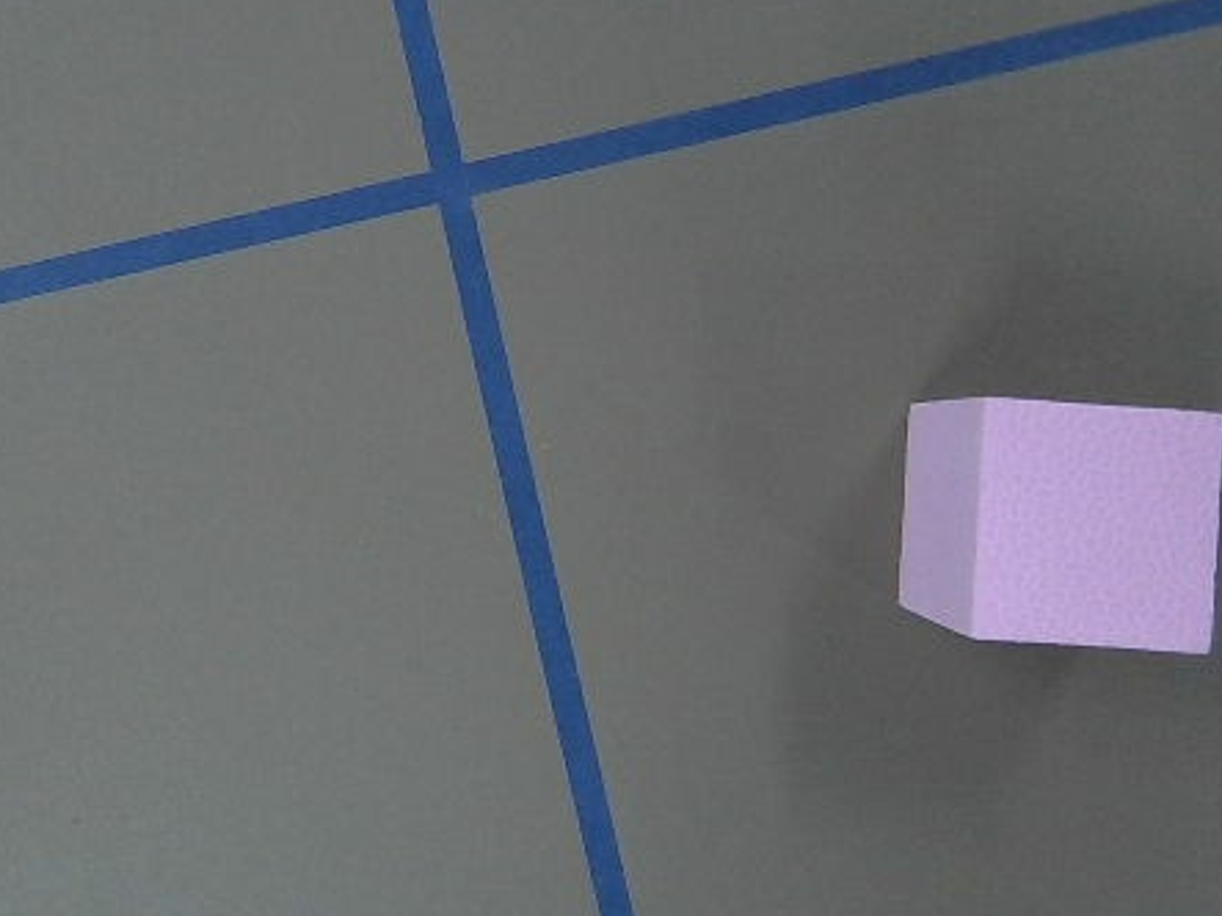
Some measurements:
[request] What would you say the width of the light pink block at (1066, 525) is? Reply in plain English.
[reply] A gripper closing on the light pink block at (1066, 525) needs an opening of about 8.1 centimeters.
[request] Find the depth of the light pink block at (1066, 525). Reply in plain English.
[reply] Looking through the camera, the light pink block at (1066, 525) is about 31.8 centimeters away.
